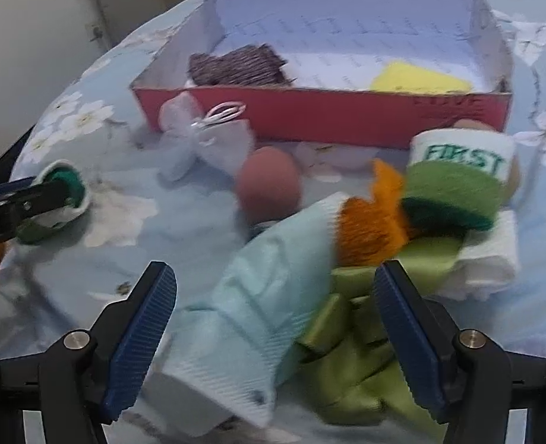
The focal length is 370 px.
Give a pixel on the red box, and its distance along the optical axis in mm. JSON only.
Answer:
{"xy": [324, 114], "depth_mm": 226}

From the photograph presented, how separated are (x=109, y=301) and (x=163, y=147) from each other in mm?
131

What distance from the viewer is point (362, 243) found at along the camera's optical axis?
0.488ft

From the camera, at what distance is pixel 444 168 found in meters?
0.157

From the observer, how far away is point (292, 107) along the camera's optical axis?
9.00 inches

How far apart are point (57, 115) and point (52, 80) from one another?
3.986ft

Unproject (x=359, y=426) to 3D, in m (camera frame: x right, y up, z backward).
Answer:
(0.038, -0.093, -0.143)

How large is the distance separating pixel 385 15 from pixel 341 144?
6.69 inches

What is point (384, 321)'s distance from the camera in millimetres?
106

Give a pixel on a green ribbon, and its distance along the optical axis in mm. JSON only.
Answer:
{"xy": [351, 337], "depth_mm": 151}

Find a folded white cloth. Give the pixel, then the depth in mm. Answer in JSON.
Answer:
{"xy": [488, 254], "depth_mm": 140}

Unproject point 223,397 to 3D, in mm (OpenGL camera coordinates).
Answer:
(-17, -60, -114)

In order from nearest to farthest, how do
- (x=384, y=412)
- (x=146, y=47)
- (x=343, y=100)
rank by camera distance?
(x=384, y=412)
(x=343, y=100)
(x=146, y=47)

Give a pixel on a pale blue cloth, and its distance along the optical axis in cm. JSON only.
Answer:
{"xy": [251, 320], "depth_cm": 13.8}

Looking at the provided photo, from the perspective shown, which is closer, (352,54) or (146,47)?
(352,54)

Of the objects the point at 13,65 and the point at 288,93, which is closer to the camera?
the point at 288,93

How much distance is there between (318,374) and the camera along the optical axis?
0.480 feet

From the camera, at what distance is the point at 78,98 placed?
0.362 metres

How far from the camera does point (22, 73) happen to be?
1109 millimetres

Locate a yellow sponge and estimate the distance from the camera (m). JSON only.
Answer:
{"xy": [418, 78], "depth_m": 0.238}

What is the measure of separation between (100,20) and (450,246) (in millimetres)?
1758

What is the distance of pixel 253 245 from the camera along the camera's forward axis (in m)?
0.159
